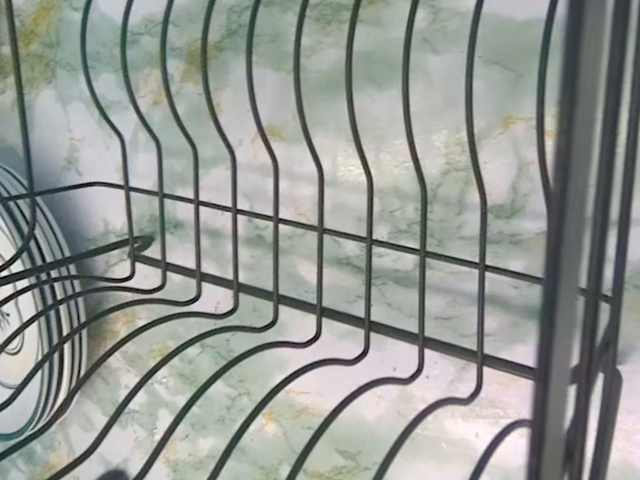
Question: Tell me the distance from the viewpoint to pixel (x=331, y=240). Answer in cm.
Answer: 27.4 cm

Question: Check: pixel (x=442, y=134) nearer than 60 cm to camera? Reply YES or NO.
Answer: YES

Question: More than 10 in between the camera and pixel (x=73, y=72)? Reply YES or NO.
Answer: YES

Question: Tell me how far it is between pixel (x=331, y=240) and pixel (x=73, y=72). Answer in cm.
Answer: 20.1 cm

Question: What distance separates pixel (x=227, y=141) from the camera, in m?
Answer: 0.297 m

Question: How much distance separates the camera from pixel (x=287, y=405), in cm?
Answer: 31.9 cm

